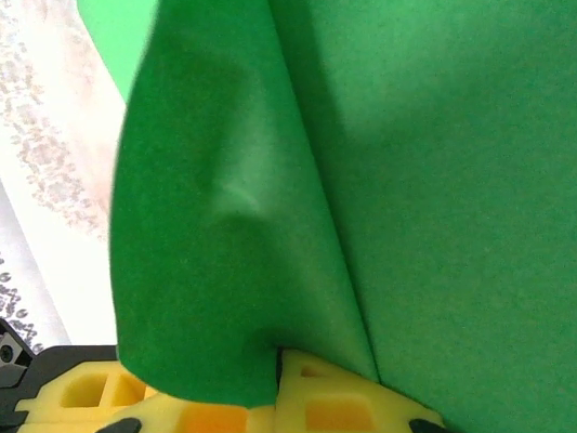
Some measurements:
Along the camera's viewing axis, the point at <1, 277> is 58.6 centimetres out.
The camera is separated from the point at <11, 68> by 22.6 centimetres.
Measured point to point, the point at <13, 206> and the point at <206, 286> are 59.1 centimetres apart.
